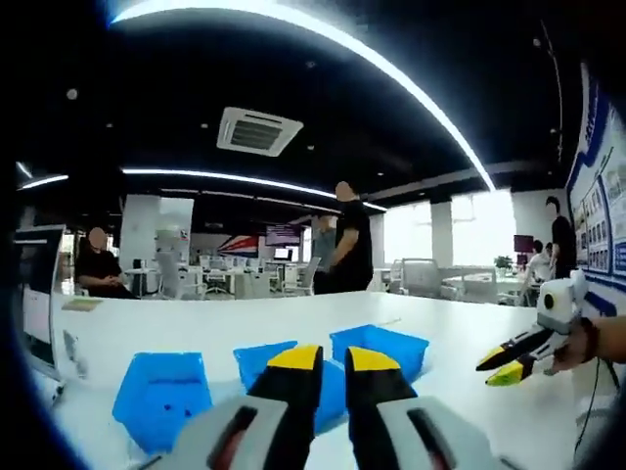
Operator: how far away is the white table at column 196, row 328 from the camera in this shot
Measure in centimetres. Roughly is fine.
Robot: 48 centimetres
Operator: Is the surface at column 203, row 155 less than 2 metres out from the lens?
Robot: no
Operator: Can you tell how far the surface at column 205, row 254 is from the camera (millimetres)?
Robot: 4406 millimetres
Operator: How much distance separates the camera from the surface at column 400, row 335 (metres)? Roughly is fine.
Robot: 0.39 metres
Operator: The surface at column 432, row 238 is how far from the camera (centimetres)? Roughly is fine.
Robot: 465 centimetres
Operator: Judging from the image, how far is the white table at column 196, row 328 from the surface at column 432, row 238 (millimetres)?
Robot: 5168 millimetres
